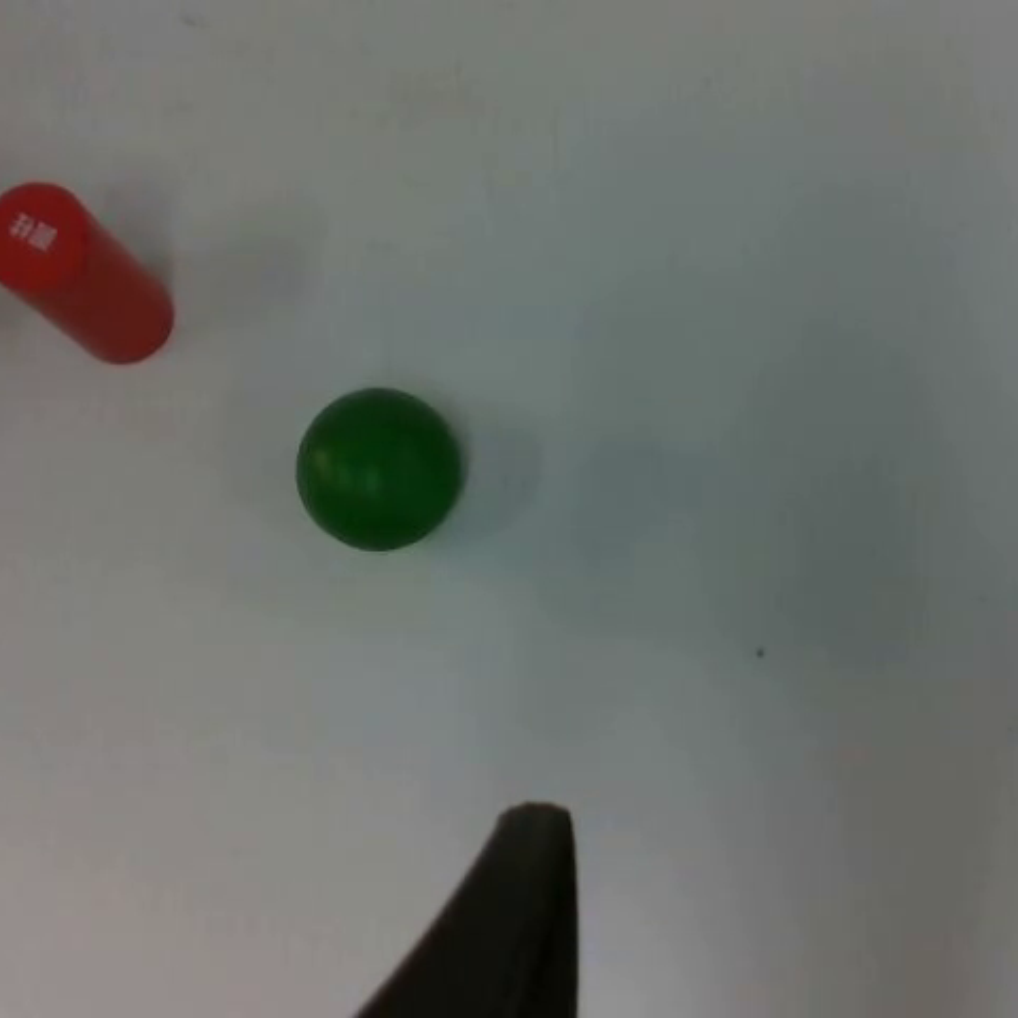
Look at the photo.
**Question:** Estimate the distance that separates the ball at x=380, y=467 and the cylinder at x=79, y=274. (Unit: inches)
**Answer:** About 3.5 in, straight-line.

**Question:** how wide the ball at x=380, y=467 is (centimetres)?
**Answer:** Maybe 4.3 cm.

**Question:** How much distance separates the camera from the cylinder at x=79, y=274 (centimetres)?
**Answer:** 33.3 cm or so.

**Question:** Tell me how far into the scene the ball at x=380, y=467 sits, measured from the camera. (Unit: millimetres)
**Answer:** Somewhere near 339 mm.

